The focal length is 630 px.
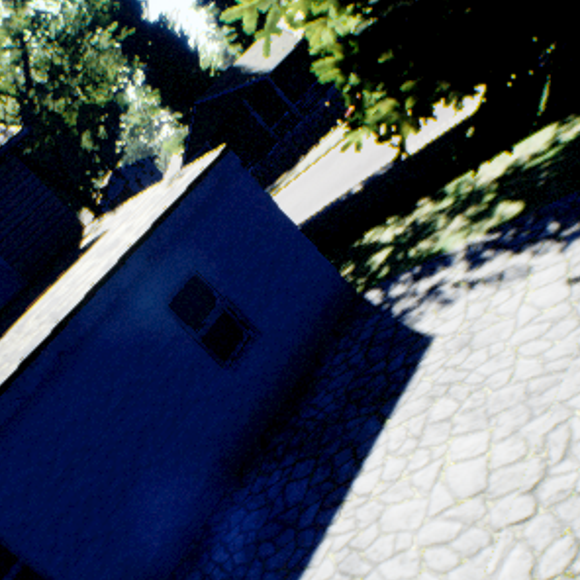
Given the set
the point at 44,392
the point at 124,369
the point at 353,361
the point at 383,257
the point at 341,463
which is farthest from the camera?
the point at 383,257

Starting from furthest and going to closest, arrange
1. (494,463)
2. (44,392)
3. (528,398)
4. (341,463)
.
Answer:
(44,392) > (341,463) > (528,398) > (494,463)

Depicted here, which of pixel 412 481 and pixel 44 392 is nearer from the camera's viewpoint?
pixel 412 481

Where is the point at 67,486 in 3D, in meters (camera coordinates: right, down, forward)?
(-2.92, 2.59, 7.63)

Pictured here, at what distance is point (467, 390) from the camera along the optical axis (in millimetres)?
6836

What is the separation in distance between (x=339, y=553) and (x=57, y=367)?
4.50 meters

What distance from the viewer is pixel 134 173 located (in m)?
72.7

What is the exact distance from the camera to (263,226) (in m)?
11.1

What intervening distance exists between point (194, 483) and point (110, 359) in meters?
2.18

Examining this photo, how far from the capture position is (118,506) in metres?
7.95

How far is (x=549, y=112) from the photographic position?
11.8 meters

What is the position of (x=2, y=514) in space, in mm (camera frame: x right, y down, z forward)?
(-3565, 2780, 7037)

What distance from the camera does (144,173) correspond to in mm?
73413

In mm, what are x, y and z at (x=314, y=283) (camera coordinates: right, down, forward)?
(368, -49, 11383)

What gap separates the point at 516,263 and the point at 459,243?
1891 mm

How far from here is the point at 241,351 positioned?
10049mm

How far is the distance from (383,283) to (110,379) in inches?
200

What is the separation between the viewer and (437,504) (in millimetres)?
5654

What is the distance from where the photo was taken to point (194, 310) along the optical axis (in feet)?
33.1

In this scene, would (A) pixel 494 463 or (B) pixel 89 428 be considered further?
(B) pixel 89 428

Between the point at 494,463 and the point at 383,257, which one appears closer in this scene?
the point at 494,463

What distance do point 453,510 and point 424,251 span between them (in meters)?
6.18

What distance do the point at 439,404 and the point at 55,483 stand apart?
482 centimetres
